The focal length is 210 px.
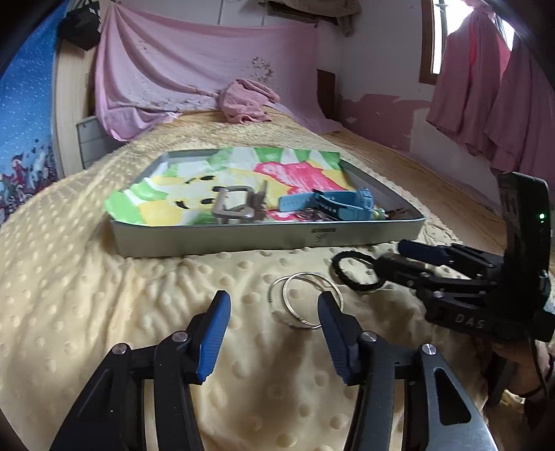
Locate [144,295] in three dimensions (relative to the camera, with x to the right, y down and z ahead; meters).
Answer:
(-0.088, 0.037, 0.123)

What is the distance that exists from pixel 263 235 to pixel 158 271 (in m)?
0.09

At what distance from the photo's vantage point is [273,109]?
3.443ft

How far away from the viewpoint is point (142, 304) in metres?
0.12

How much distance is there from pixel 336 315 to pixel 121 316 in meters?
0.13

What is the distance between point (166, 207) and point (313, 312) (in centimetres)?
19.2

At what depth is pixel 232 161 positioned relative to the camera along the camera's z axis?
1.140 feet

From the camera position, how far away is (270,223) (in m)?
0.16

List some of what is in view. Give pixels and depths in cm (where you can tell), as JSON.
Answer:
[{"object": "black hair tie", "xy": [358, 271]}, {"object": "yellow dotted blanket", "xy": [87, 295]}, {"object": "grey metal tray", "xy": [264, 239], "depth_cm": 17.1}]

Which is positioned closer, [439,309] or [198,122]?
[439,309]

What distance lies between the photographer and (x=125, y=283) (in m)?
0.13

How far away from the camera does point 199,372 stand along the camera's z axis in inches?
2.40

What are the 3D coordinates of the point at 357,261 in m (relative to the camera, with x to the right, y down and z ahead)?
(0.079, 0.018, 0.190)

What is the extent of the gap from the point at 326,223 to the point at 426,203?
0.56 metres

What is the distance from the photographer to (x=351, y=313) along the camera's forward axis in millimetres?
139

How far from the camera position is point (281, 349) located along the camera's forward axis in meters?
0.11

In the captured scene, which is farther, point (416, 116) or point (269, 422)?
point (416, 116)

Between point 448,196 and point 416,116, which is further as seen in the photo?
point 416,116
